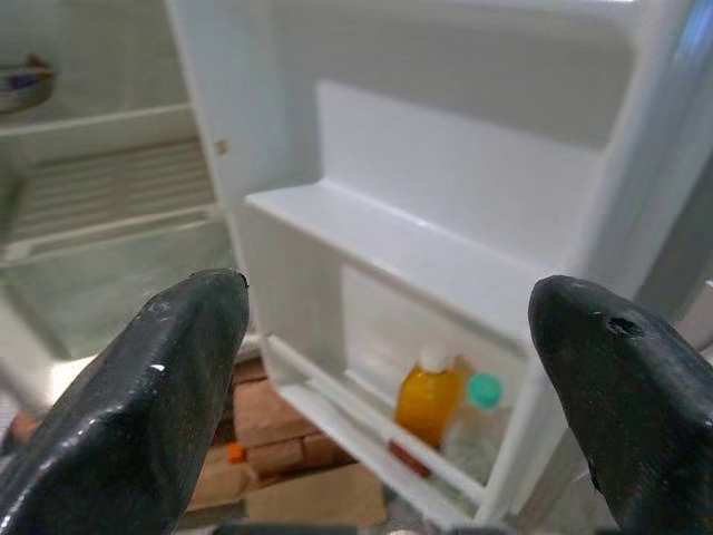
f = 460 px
Let's figure out how wide the orange bottle is. No need to be exact. Around 62 mm across.
